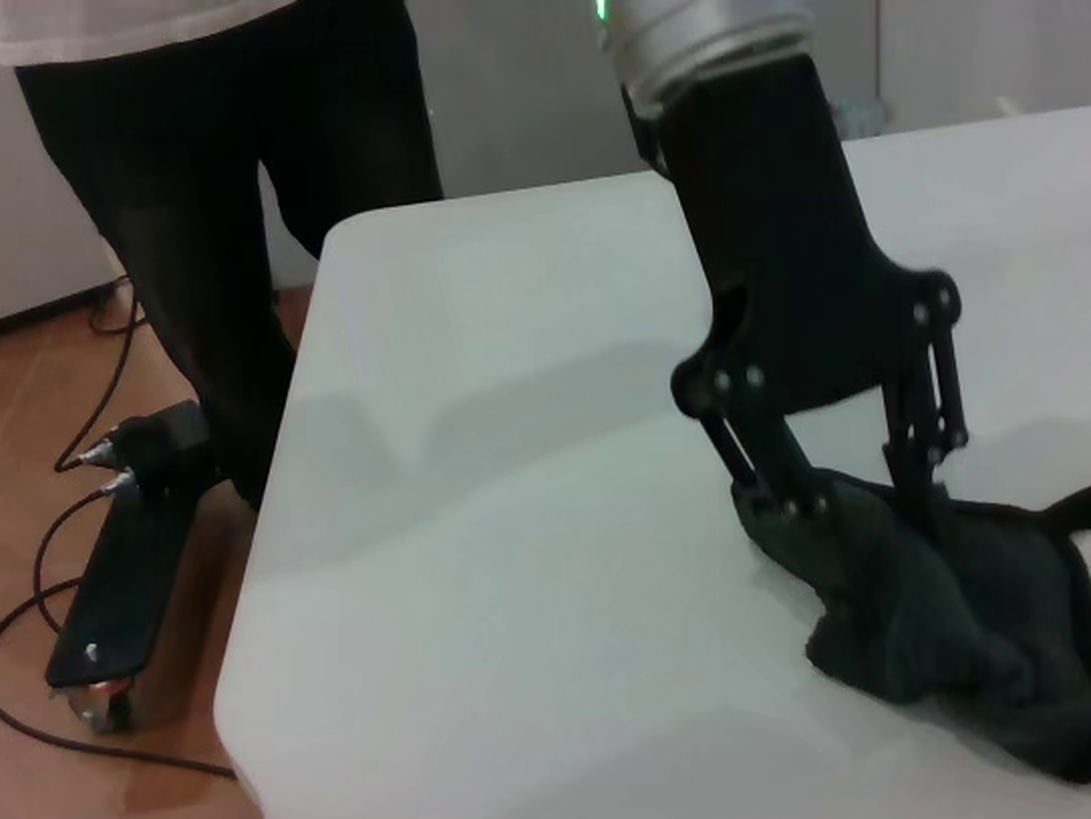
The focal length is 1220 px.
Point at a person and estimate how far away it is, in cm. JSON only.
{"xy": [216, 184], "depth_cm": 130.3}
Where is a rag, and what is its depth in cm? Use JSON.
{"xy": [967, 612], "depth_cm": 34.8}
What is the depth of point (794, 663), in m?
0.381
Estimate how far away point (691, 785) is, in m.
0.348
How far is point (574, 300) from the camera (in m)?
0.588
